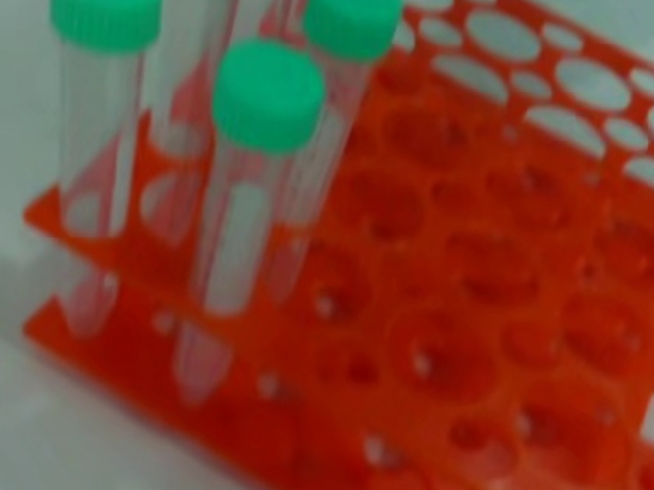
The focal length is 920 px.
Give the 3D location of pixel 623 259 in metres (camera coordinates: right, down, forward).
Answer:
(0.089, 0.004, 0.274)

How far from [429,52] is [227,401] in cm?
13.9

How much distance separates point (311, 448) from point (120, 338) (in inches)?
2.27

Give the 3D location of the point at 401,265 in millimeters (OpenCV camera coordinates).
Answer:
(18, 5, 224)

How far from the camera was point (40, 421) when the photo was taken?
23.1 centimetres

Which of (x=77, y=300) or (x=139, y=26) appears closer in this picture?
(x=139, y=26)

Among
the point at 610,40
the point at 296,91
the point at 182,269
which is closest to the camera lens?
the point at 296,91

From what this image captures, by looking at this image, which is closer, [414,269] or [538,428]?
[414,269]

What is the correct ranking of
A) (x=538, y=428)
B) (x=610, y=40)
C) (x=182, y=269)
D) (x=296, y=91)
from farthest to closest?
1. (x=610, y=40)
2. (x=538, y=428)
3. (x=182, y=269)
4. (x=296, y=91)

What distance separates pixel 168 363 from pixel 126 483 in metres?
0.03

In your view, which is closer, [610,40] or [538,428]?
[538,428]

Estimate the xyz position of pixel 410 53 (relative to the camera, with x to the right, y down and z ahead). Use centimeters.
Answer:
(2.8, -6.4, 30.8)

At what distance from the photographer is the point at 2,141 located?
288mm

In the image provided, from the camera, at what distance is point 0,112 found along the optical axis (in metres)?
0.29

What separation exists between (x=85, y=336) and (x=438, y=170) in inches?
4.19

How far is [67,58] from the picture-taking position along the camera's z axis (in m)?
0.17

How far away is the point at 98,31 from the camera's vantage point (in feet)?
0.54

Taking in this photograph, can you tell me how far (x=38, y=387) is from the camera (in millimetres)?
237

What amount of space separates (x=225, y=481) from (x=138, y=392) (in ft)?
0.10

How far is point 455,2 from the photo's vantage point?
33.8cm

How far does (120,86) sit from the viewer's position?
17.8 centimetres

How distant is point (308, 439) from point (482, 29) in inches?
9.33

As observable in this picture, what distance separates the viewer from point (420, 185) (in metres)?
0.25
